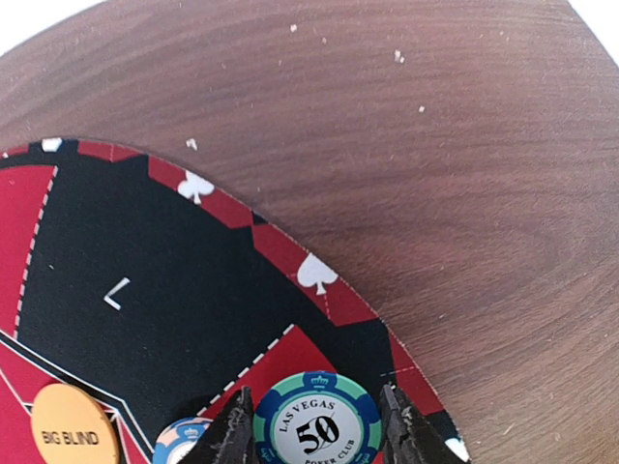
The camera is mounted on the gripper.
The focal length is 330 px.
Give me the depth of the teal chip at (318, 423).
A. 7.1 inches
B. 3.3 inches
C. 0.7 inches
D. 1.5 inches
B
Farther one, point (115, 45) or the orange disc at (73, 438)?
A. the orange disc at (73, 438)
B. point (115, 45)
B
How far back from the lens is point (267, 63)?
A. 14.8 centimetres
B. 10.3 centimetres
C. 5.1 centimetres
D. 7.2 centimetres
A
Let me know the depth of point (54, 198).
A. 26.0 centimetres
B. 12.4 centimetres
B
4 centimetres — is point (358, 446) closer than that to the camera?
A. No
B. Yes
A
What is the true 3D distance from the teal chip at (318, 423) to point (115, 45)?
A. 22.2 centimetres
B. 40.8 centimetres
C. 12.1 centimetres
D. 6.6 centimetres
A
